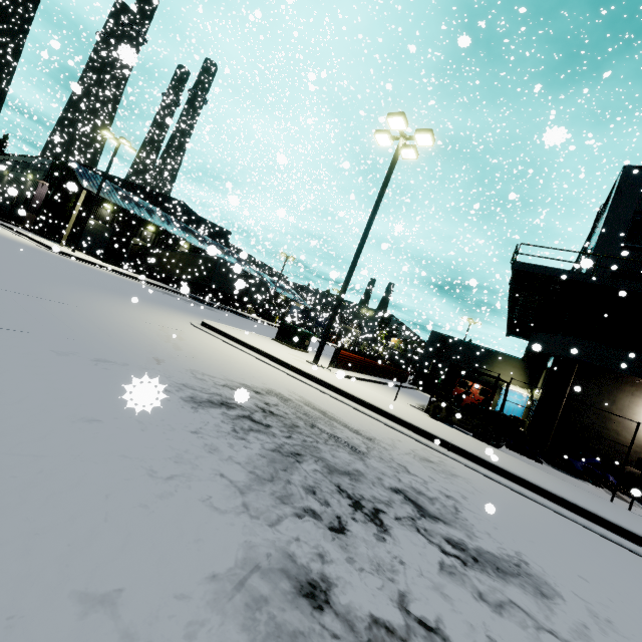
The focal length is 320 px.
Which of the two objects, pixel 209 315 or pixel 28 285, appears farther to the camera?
pixel 209 315

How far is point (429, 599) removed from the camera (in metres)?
2.34

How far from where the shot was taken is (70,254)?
71.6 ft

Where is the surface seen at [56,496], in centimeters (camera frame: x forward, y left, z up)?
(197, 162, -107)

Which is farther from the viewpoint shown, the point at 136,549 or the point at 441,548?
the point at 441,548

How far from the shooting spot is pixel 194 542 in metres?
2.03

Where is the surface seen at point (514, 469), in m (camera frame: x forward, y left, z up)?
(6.98, -4.20, -3.24)

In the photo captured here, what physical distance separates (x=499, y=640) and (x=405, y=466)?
302 centimetres

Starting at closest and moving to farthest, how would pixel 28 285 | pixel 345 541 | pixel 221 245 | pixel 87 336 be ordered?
pixel 345 541 < pixel 87 336 < pixel 28 285 < pixel 221 245

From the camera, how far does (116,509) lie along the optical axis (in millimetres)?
2045

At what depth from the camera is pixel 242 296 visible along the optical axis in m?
34.0

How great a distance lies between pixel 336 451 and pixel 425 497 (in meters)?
1.31

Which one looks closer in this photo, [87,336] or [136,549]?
[136,549]

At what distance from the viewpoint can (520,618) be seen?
2541 millimetres

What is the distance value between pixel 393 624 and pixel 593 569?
12.7 feet

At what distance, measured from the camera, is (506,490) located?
20.8 ft

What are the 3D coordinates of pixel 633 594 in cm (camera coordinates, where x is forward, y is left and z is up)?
(381, -371, -324)

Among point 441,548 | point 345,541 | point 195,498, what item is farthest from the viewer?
point 441,548

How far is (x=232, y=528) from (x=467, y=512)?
350 cm

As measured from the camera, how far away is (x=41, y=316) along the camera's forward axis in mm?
5641

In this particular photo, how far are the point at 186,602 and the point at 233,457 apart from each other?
167 cm

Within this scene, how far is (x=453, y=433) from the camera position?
29.7 ft

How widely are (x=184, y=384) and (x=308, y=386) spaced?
14.8 ft
